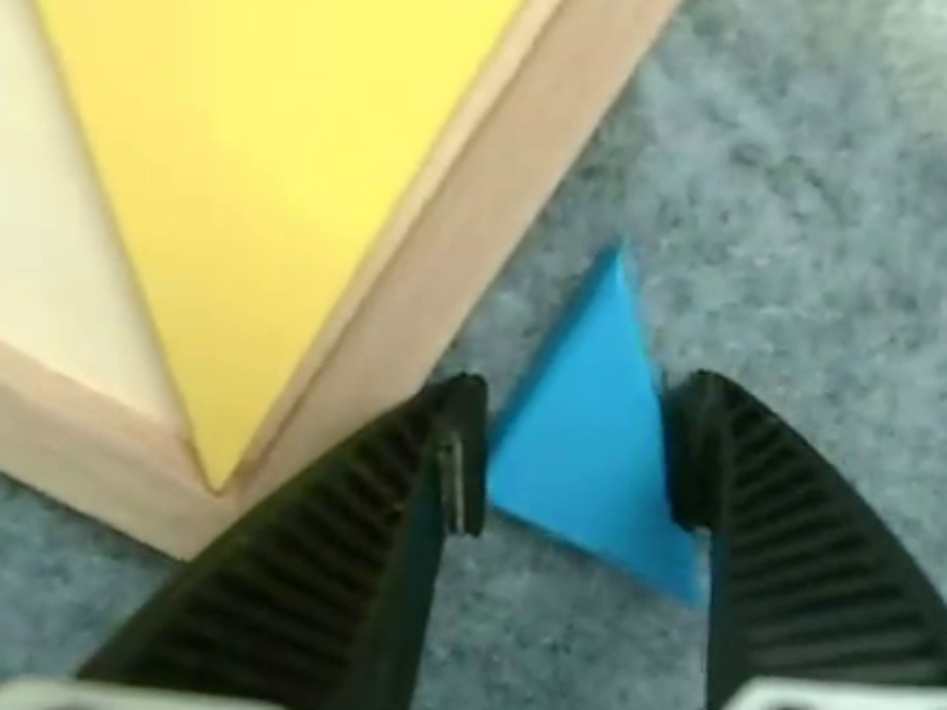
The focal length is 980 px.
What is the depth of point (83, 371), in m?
0.12
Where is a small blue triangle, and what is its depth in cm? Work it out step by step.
Position in the image: (580, 436)
Edge pixels: (491, 463), (663, 424)
Span in pixels = sqrt((663 - 491)**2 + (463 - 424)**2) = 176 px
Real span ~ 2.1 cm
Depth = focal length * real span / span in pixels = 980 * 2.1 / 176 = 11.7 cm
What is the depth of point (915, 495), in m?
0.13
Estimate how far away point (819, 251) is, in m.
0.12
